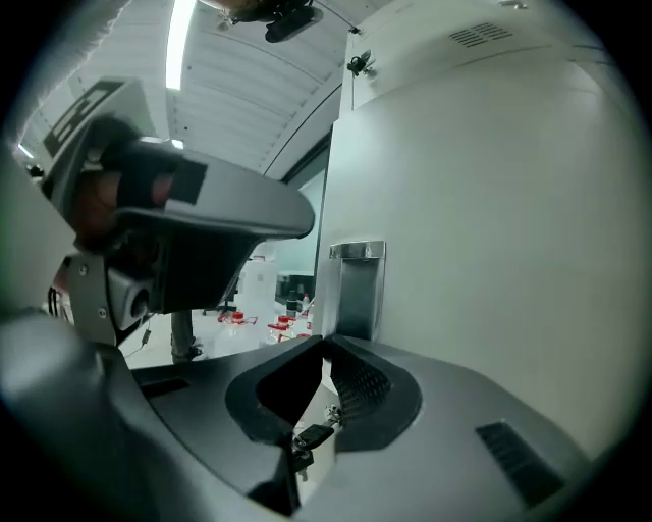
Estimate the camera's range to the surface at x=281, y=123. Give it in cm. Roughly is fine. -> 176
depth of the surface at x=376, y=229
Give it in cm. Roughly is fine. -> 12
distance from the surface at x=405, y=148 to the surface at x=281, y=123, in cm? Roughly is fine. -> 262
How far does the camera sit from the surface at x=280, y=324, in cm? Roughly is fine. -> 88
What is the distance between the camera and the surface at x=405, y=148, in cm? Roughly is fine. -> 11
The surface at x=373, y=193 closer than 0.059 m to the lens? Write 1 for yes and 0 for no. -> 0
